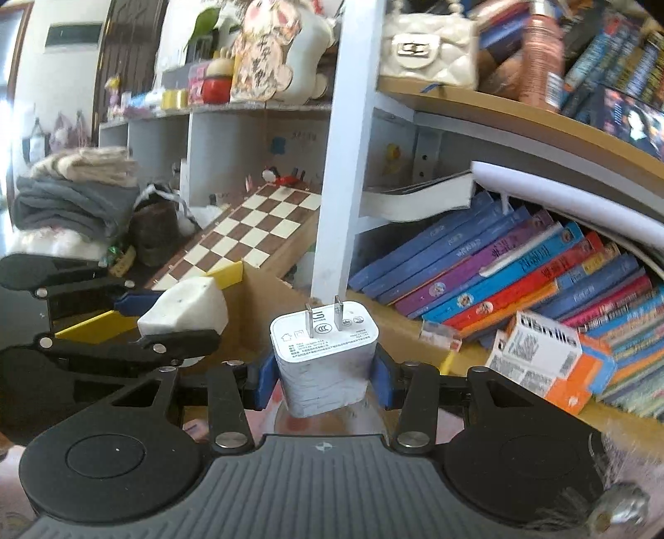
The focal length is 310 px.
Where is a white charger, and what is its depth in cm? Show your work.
Pixel: (326, 347)
Opposite edges: (279, 368), (376, 342)
Size in the image = sqrt((376 - 279)**2 + (368 - 342)**2) = 100 px
Real size ~ 3.9 cm
Depth = focal length * real size / size in the image = 310 * 3.9 / 100 = 12.1 cm
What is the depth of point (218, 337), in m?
0.179
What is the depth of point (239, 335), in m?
0.375
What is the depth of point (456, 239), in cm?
35.6
